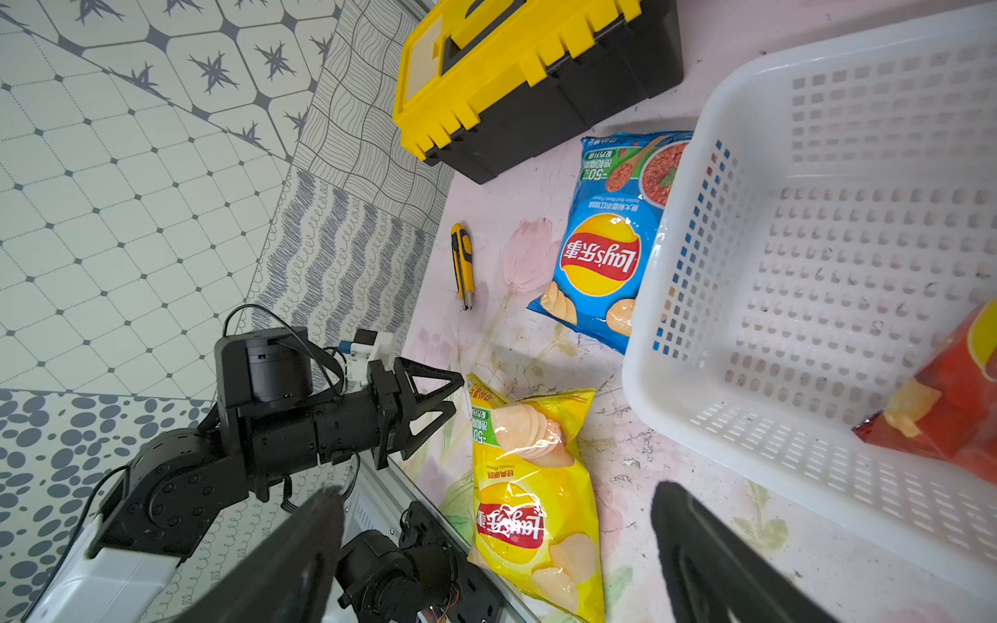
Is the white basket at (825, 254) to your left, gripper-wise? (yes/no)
no
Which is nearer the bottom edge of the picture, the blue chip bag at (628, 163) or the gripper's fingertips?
the gripper's fingertips
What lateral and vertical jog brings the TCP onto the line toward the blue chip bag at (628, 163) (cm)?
13.0 cm right, 5.0 cm up
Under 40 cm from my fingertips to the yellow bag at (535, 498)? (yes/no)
yes
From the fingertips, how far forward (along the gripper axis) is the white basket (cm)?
21.2 cm
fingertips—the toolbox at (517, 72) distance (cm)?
40.2 cm
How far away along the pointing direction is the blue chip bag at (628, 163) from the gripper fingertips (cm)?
30.5 cm
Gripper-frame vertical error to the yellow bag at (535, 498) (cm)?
22.8 cm down
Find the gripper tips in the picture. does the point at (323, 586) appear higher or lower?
lower
